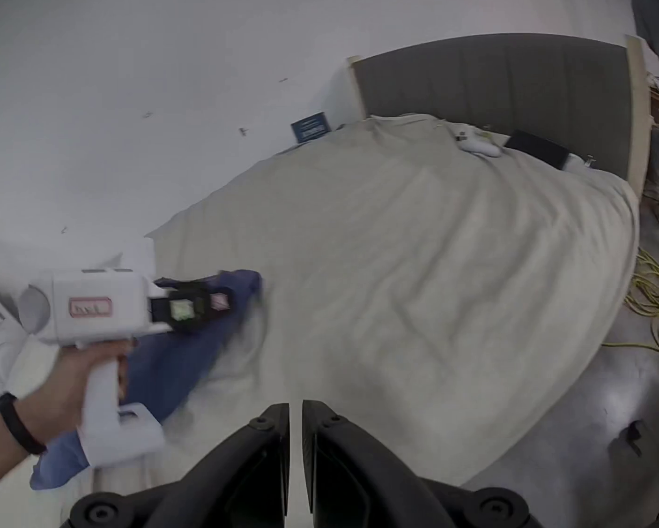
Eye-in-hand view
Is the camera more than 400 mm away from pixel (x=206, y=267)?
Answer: yes
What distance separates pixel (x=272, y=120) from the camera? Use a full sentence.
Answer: The range from the camera to pixel (x=272, y=120) is 1120 mm.
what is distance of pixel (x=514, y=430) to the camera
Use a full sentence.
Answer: The distance from the camera to pixel (x=514, y=430) is 171 mm.
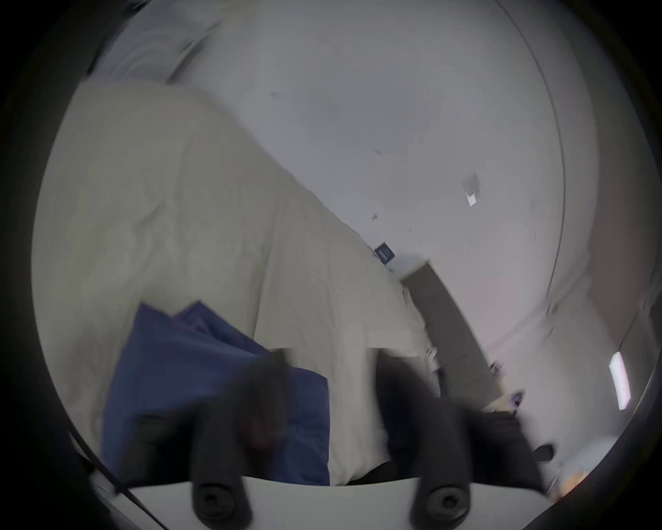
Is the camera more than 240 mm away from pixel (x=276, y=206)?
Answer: yes
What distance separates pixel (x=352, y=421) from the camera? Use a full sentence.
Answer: The range from the camera to pixel (x=352, y=421) is 298 mm.
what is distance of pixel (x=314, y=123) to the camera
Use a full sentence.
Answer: The distance from the camera to pixel (x=314, y=123) is 903 mm.
